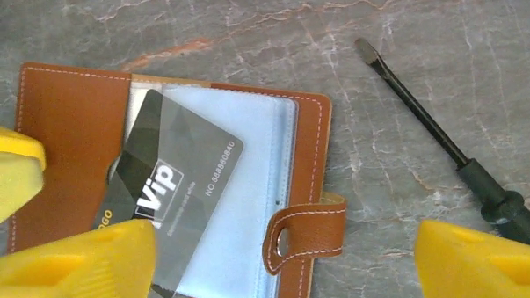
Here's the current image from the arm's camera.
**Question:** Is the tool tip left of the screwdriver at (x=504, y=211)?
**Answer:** yes

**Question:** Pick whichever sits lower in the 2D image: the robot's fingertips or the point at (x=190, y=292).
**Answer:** In the 2D image, the point at (x=190, y=292) appears lower than the robot's fingertips.

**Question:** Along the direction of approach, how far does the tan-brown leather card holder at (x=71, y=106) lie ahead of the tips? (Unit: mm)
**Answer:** Estimated 88 mm.

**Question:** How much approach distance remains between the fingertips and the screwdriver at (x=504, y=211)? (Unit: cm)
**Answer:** Around 2.6 cm to go.

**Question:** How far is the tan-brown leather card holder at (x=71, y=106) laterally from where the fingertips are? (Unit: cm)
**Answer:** About 10.9 cm to the left.

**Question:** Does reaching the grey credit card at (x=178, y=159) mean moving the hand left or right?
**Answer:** Left!

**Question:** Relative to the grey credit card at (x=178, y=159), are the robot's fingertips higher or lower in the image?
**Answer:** In the image, the robot's fingertips appear lower than the grey credit card at (x=178, y=159).

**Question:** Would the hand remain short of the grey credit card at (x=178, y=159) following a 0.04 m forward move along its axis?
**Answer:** yes

